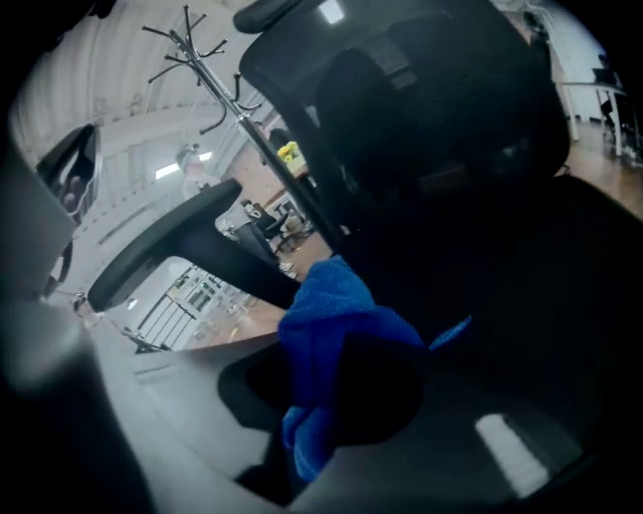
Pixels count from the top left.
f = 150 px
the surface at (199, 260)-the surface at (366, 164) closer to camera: The surface at (199, 260).
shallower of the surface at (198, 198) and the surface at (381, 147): The surface at (198, 198).
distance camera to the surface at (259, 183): 289.1 cm.
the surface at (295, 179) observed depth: 44.2 cm.
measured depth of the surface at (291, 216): 259.2 cm.
